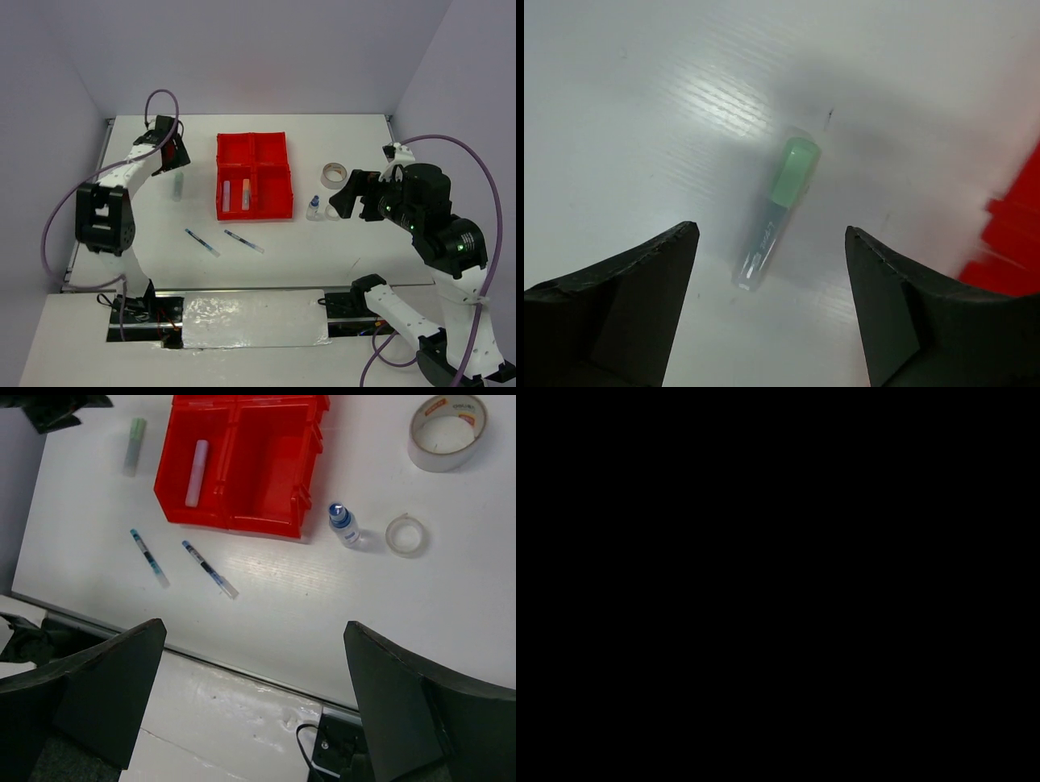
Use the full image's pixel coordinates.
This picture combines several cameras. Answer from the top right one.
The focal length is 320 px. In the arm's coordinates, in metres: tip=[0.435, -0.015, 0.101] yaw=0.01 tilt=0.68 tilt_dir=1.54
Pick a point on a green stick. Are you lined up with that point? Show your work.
Green stick: at (783, 189)
Spot straight below the gripper: (770, 196)
Offset right in the picture: about 0.010 m
Offset up in the picture: about 0.005 m
Picture right, in the arm's axes = (cos(yaw), sin(yaw)) = (cos(0.01), sin(0.01)) = (1.000, 0.010)
Picture up, in the arm's axes = (-sin(yaw), cos(yaw)) = (-0.010, 1.000)
Move = offset right * picture right + offset up * picture up = 0.010 * (1.000, 0.010) + 0.005 * (-0.010, 1.000) = (0.010, 0.005) m
Goal = tip + move = (0.435, -0.015) + (0.010, 0.005) = (0.445, -0.010) m
Length of the move = sqrt(0.010^2 + 0.005^2) = 0.011 m
Lined up (within 0.02 m)? 0.011 < 0.02, so yes
